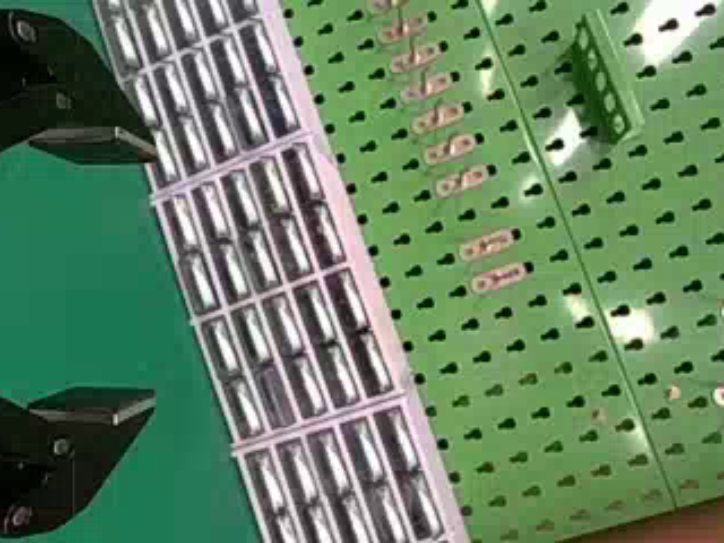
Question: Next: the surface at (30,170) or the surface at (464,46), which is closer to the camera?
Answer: The surface at (30,170)

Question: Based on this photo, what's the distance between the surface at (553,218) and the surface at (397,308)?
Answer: 25.7 centimeters

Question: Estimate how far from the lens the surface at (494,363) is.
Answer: 69.2 centimeters

